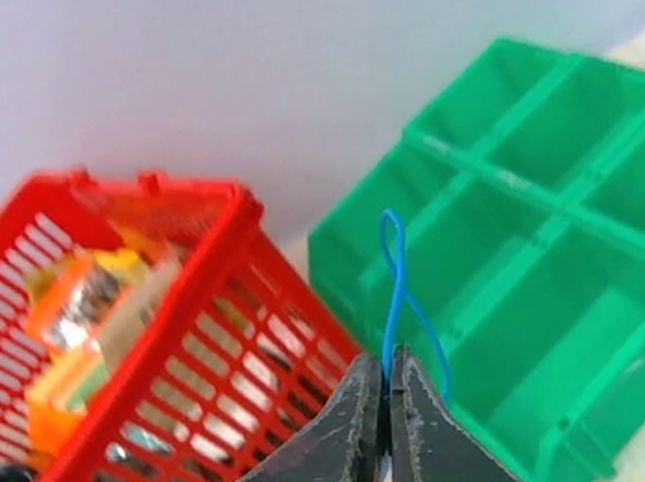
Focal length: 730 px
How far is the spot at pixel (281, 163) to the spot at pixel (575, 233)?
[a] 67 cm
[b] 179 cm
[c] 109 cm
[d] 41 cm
d
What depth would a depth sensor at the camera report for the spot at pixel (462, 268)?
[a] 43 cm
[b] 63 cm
b
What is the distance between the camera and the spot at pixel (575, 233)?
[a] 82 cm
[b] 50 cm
b
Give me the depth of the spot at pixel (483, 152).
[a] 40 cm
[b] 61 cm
b
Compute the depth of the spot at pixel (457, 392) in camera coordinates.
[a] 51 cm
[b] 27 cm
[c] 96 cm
a
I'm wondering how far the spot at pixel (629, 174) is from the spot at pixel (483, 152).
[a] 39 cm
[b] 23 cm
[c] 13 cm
c
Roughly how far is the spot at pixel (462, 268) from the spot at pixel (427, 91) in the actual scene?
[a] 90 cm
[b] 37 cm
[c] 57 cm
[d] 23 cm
d
